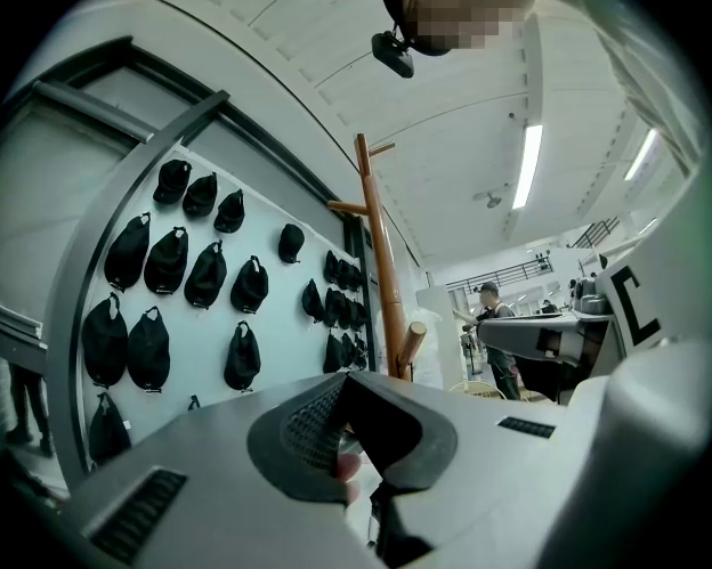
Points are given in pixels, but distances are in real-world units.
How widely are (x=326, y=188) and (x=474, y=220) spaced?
2372 mm

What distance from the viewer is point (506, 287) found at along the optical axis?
529.4cm

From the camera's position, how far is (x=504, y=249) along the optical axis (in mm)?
2842

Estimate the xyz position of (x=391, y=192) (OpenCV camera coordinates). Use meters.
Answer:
(0.439, -1.119, 1.914)

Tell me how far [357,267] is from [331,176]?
87.5cm

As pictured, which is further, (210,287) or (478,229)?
(478,229)

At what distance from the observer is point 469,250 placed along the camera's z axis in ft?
10.424

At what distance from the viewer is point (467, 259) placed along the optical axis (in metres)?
3.179

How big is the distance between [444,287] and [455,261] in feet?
5.136

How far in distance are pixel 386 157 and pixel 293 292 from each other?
1.576 meters

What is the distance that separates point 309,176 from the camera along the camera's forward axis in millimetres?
1291

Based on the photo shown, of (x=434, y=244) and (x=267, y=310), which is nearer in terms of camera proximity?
(x=267, y=310)

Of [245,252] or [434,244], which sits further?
[434,244]

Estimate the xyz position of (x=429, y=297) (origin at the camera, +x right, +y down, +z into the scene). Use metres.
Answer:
(0.983, 0.166, 2.192)

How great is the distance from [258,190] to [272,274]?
0.558 metres

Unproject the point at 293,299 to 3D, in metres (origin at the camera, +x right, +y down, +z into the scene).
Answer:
(-0.341, 0.081, 0.904)

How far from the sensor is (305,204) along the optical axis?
1.295 meters

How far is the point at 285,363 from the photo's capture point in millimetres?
756

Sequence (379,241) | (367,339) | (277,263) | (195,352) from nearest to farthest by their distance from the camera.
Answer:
(379,241) → (195,352) → (277,263) → (367,339)

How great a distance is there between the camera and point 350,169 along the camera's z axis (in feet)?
4.371

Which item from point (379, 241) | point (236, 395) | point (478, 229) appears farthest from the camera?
point (478, 229)

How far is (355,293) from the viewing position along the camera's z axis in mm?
1522

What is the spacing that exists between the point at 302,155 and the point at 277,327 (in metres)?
1.293
